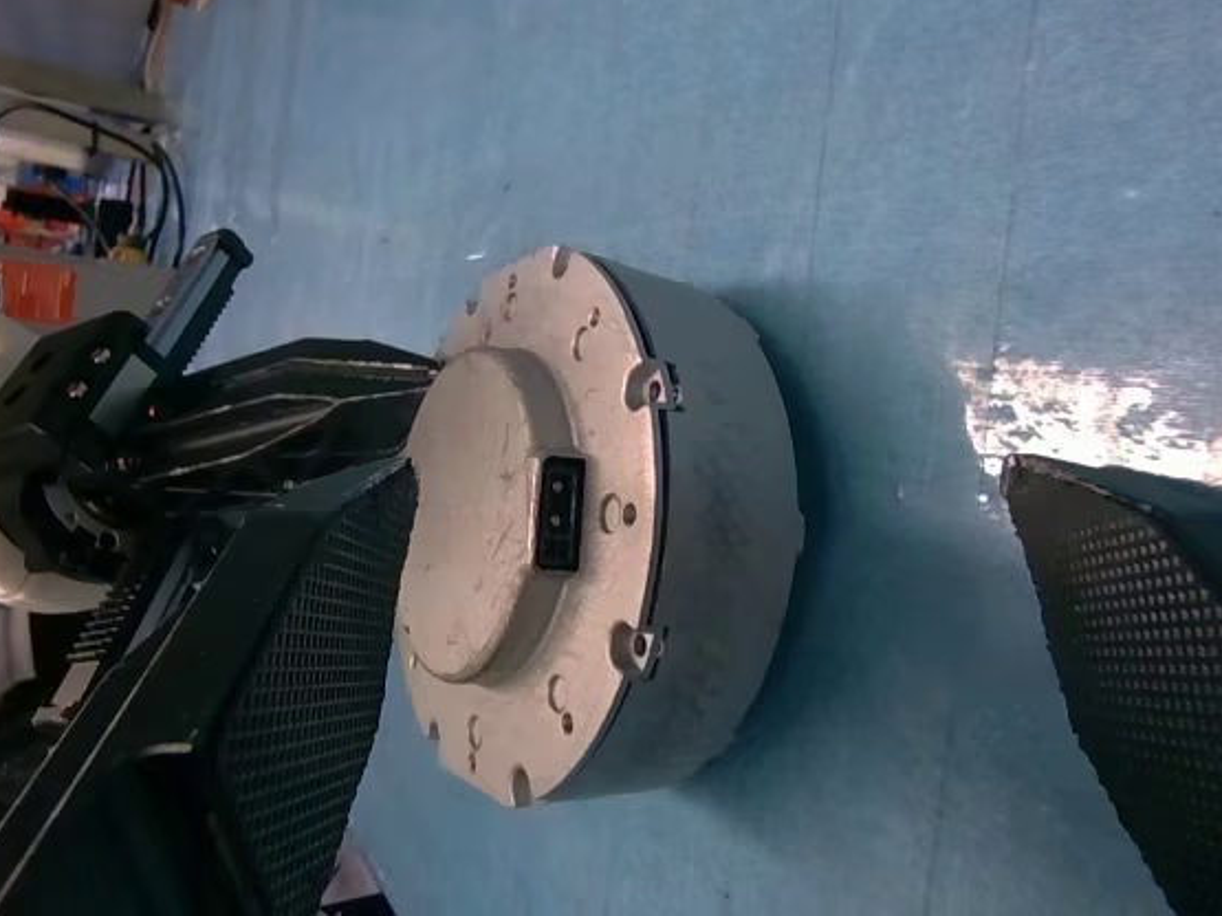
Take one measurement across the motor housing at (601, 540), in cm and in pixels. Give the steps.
True size ≈ 8.4 cm
Edges: (583, 799), (622, 267)
Size in pixels = √((622 − 583)² + (799 − 267)²) = 533 px
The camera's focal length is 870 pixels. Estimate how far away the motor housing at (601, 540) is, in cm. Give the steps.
Depth = focal length × true size / size in pixels = 870 × 8.4 / 533 = 13.7 cm
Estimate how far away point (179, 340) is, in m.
0.20
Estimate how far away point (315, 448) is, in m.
0.17
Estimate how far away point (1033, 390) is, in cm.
11.6
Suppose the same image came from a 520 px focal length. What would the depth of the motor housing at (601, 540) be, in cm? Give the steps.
Depth = focal length × true size / size in pixels = 520 × 8.4 / 533 = 8.2 cm
